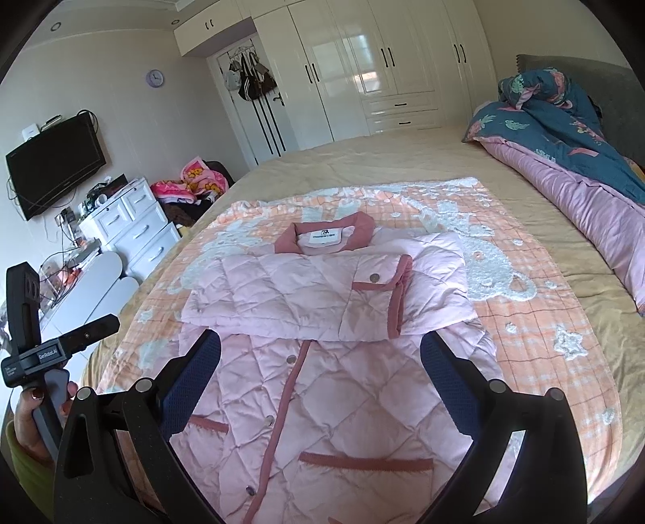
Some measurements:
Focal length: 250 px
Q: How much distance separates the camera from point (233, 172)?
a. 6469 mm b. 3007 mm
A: b. 3007 mm
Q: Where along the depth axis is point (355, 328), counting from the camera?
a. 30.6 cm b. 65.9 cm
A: a. 30.6 cm
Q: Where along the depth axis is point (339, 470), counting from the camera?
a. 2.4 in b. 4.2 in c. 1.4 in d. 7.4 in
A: d. 7.4 in
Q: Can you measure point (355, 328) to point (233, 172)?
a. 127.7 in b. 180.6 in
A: a. 127.7 in
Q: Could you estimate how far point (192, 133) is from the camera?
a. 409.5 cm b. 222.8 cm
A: b. 222.8 cm
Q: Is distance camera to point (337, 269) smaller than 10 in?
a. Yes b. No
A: b. No
